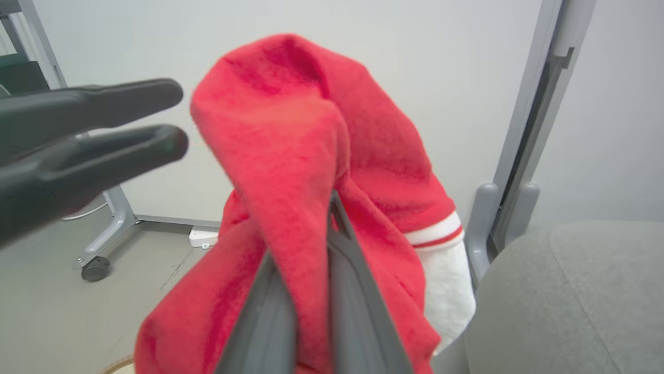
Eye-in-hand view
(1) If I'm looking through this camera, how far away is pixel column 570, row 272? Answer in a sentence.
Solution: It's roughly 276 millimeters from the lens.
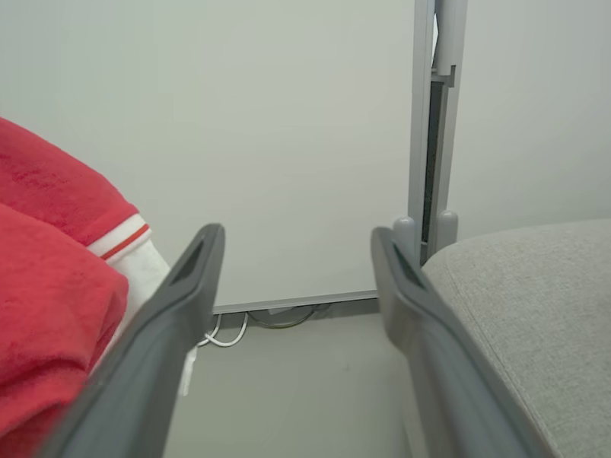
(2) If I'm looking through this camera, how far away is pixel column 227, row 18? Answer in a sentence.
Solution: It's roughly 521 millimeters from the lens.
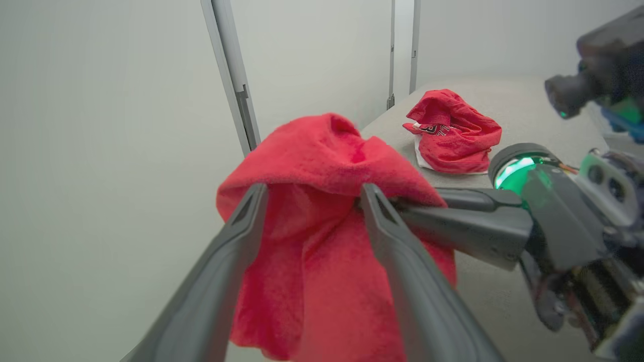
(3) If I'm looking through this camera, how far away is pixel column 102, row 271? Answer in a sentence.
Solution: It's roughly 429 millimeters from the lens.
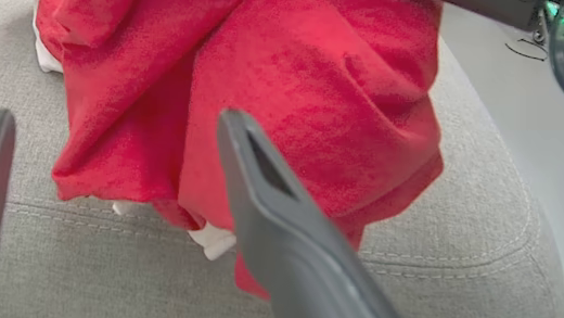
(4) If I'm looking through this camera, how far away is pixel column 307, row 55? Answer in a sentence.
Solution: It's roughly 160 millimeters from the lens.
